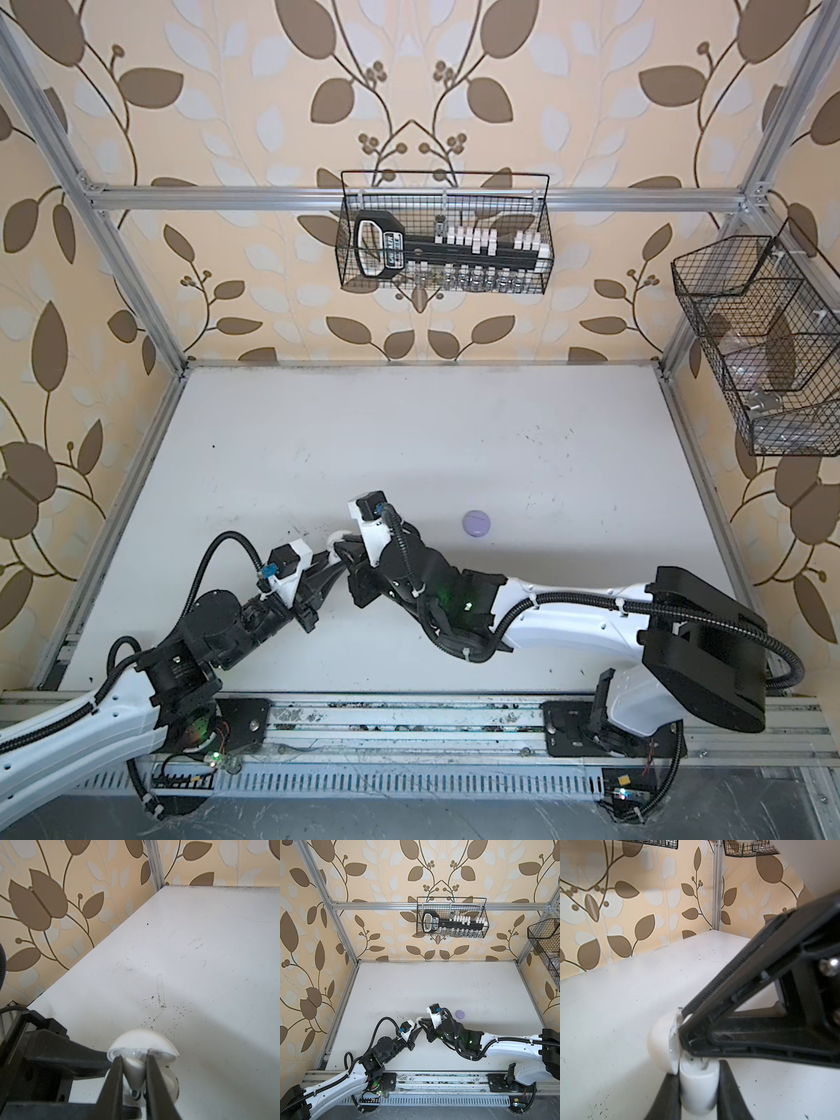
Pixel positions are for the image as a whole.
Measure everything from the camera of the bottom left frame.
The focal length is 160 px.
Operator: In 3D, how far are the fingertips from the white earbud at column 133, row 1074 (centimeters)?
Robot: 0.5 cm
